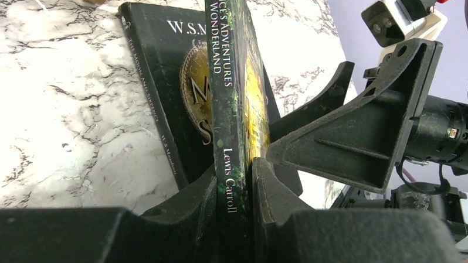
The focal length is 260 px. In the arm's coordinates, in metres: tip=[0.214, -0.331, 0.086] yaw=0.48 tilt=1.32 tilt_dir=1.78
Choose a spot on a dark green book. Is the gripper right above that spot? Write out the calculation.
Dark green book: at (240, 125)
Going straight down, the gripper lands at: (169, 176)
Offset right in the picture ≈ -0.027 m (measured in the arm's xy plane; from this camera angle, the point appears right of the landing spot)
Offset up in the picture ≈ 0.008 m
Picture right, in the arm's axes = (cos(yaw), sin(yaw)) = (cos(0.48), sin(0.48)) = (0.887, 0.462)
Picture up, in the arm's axes = (-sin(yaw), cos(yaw)) = (-0.462, 0.887)
Move = offset right × picture right + offset up × picture up = -0.027 × (0.887, 0.462) + 0.008 × (-0.462, 0.887) = (-0.028, -0.005) m
Goal = tip + move = (0.214, -0.331) + (-0.028, -0.005) = (0.186, -0.336) m
Length of the move = √((-0.028)² + (-0.005)²) = 0.028 m
Lined up (within 0.02 m)? 0.028 ≥ 0.02, so no
